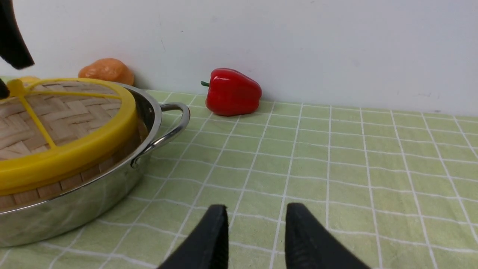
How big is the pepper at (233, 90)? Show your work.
Physical size ≈ 8.8 cm
Edges: (207, 94), (260, 87)
Size in the image = √((260 − 207)² + (94 − 87)²) = 53 px
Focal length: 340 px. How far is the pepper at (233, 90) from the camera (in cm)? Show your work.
Depth = focal length × physical size ÷ size in the image = 340 × 8.8 ÷ 53 = 56.5 cm
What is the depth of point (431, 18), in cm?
48.3
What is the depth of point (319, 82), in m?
0.575
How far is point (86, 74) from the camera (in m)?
0.576
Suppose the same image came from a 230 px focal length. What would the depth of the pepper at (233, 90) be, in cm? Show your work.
Depth = focal length × physical size ÷ size in the image = 230 × 8.8 ÷ 53 = 38.2 cm
